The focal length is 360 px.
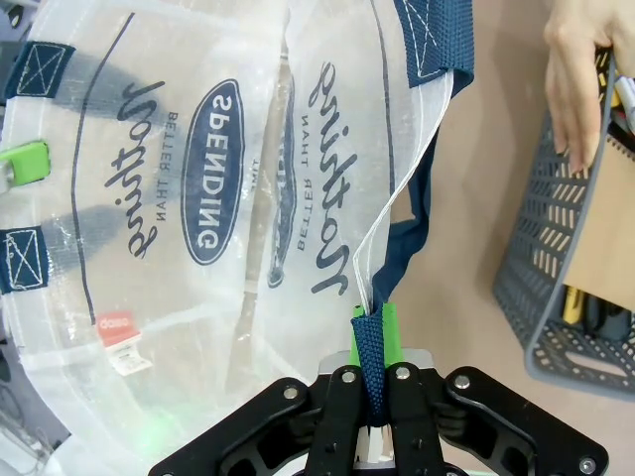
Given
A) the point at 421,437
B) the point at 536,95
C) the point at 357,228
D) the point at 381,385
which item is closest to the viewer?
the point at 421,437

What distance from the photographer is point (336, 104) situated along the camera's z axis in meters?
0.149

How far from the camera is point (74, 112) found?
156 millimetres

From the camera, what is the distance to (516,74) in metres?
0.284

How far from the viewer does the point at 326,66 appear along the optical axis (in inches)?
6.06

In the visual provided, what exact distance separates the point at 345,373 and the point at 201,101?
0.167 m

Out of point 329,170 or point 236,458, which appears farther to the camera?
point 329,170

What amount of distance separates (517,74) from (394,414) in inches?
13.42

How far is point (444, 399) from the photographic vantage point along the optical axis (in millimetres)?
91

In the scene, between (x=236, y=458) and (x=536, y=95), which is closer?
(x=236, y=458)

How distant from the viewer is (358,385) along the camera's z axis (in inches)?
3.87

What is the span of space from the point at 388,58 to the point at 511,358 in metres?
0.324

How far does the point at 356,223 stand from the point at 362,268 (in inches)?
1.00

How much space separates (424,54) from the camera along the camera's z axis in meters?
0.107

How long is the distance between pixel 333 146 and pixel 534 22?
1.024 ft

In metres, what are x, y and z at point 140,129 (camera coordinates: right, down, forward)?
(-0.097, -0.068, 0.182)

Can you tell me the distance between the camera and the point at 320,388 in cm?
10.2

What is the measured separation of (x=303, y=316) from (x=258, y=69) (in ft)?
0.473

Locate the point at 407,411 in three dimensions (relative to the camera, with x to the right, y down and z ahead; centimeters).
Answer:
(2.4, 4.1, 8.3)

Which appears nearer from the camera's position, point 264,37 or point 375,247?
point 375,247

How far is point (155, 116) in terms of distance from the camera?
0.603ft

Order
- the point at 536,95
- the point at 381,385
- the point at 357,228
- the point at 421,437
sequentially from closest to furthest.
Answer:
the point at 421,437
the point at 381,385
the point at 357,228
the point at 536,95

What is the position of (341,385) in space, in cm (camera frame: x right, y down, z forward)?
(0.9, 3.9, 9.9)
